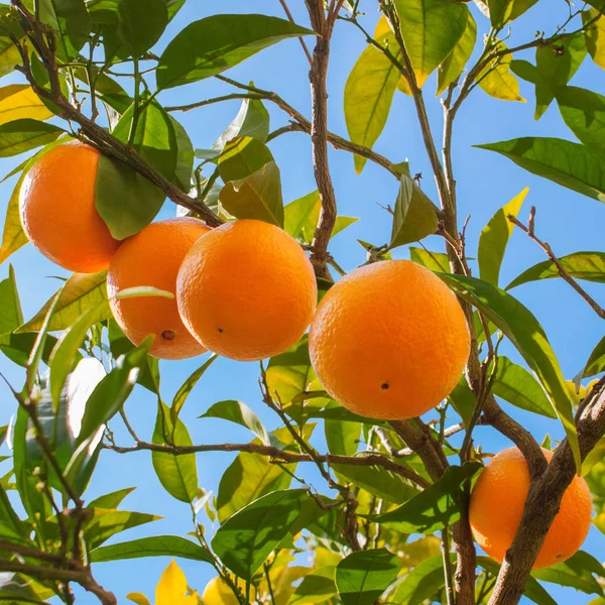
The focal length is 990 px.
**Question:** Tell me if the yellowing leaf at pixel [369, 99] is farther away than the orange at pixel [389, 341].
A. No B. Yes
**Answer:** B.

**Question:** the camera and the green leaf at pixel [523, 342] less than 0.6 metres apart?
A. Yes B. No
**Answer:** A.

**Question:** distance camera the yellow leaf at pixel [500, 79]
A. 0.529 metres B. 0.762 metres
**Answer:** B.

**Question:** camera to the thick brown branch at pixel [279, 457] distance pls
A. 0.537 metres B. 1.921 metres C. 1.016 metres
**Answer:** A.

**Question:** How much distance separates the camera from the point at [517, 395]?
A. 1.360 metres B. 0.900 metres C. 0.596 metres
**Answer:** C.

